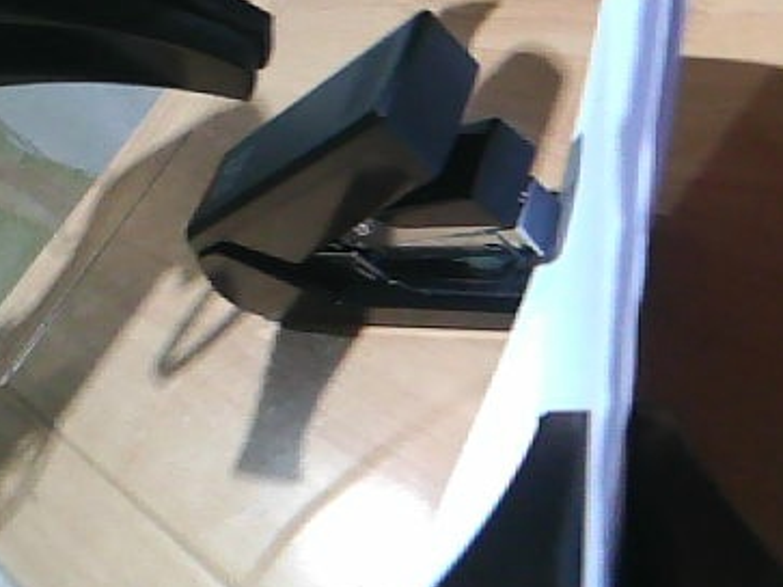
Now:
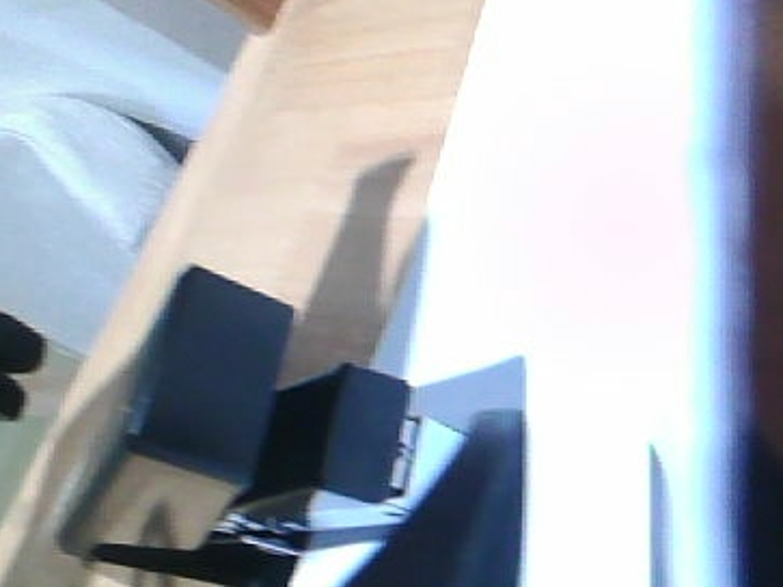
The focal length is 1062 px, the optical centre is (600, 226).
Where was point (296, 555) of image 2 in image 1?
[379, 279]
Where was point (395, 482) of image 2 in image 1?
[512, 218]
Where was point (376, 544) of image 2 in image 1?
on the gripper
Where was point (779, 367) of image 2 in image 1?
out of view
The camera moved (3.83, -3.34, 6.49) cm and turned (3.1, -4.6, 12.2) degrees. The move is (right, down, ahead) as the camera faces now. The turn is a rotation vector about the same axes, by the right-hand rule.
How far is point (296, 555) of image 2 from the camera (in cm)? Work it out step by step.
In image 1: (379, 279)
Lens distortion: small
Corrected for the turn = (379, 279) rotated by (-3.1, 4.6, -12.2) degrees = (487, 372)
Parallax in x = 487 - 296 = 191 px
Pixels from centre = 487 - 600 = -113 px
Depth = (focal length × move right - pixels from centre × move ahead) / parallax = (1062 × 3.83 - (-113) × 6.49) / 191 = (4067.46 - (-733.37)) / 191 = 4800.83 / 191 = 25.1 cm
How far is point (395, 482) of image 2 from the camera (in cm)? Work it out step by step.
In image 1: (512, 218)
Lens distortion: small
Corrected for the turn = (512, 218) rotated by (-3.1, 4.6, -12.2) degrees = (603, 285)
Parallax in x = 603 - 395 = 208 px
Pixels from centre = 603 - 600 = 3 px
Depth = (focal length × move right - pixels from centre × move ahead) / parallax = (1062 × 3.83 - 3 × 6.49) / 208 = (4067.46 - 19.47) / 208 = 4047.99 / 208 = 19.5 cm
